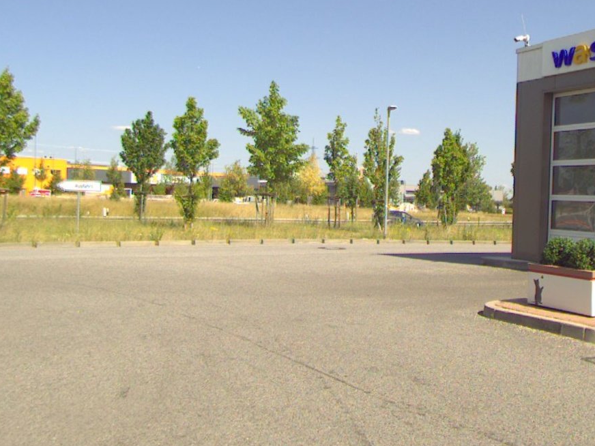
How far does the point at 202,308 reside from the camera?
27.6 ft

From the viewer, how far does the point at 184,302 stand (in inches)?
340

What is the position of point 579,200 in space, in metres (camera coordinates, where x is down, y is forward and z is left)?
(-0.50, 15.28, -6.50)

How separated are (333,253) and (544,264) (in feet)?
28.0

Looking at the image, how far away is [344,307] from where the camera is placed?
8291 millimetres

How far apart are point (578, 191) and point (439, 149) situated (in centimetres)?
2251

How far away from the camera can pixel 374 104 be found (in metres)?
30.7

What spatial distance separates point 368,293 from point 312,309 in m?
1.59

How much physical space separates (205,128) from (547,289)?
2089 cm

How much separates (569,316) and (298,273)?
5.44 m

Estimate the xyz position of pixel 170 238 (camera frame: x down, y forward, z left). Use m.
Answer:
(0.42, 19.99, 3.73)

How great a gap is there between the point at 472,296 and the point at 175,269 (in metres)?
5.47

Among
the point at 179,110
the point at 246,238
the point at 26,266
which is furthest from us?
the point at 179,110

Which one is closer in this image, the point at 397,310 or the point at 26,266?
the point at 397,310

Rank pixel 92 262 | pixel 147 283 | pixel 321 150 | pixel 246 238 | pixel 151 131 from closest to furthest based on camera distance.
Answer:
pixel 147 283 < pixel 92 262 < pixel 246 238 < pixel 151 131 < pixel 321 150

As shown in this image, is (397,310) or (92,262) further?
(92,262)

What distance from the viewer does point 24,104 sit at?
75.5 ft

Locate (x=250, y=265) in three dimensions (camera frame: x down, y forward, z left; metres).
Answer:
(0.79, 13.13, 0.91)

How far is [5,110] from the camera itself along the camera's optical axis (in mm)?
22896

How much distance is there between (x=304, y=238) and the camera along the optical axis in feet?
71.3

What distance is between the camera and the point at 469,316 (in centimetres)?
790

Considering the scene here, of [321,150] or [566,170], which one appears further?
[321,150]

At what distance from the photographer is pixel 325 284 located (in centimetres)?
1054
